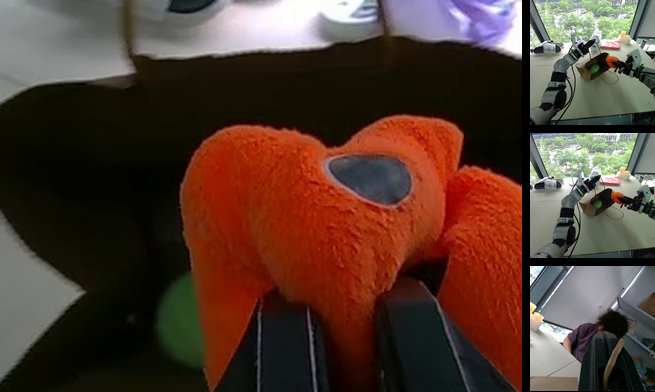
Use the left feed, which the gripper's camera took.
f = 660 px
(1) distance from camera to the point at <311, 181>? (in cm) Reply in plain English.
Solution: The z-distance from the camera to the point at <311, 181> is 9.7 cm.
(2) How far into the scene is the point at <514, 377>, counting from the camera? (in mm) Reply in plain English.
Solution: The camera sees the point at <514, 377> at a depth of 92 mm.
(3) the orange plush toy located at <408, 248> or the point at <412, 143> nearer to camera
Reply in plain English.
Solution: From the camera's viewpoint, the closer of the orange plush toy located at <408, 248> and the point at <412, 143> is the orange plush toy located at <408, 248>.
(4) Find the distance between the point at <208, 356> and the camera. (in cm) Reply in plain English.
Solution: The point at <208, 356> has a depth from the camera of 11.6 cm.
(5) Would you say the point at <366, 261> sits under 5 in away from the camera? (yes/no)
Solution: Yes
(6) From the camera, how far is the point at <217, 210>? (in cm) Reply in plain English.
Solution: In camera coordinates, the point at <217, 210> has a depth of 10.6 cm.
